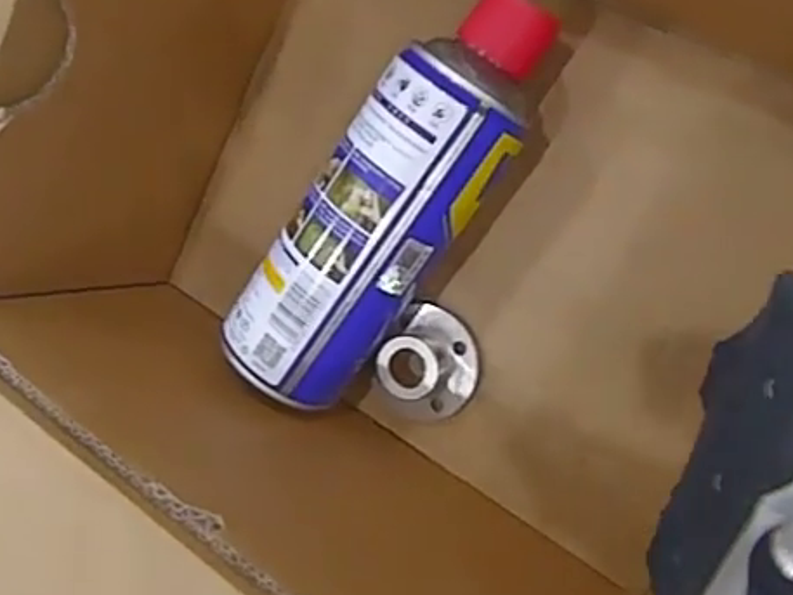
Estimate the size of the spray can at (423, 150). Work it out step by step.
Real span ~ 19.6 cm
Edge pixels: (255, 386), (531, 1)
Span in the image = sqrt((531 - 255)**2 + (386 - 1)**2) = 474 px
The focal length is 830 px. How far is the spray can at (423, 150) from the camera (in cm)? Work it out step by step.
Distance = focal length * real span / span in the image = 830 * 19.6 / 474 = 34.3 cm
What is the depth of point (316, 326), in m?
0.354
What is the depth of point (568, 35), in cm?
35.4
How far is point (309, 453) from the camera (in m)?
0.357
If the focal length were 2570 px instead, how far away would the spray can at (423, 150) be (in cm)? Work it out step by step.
Distance = focal length * real span / span in the image = 2570 * 19.6 / 474 = 106.3 cm
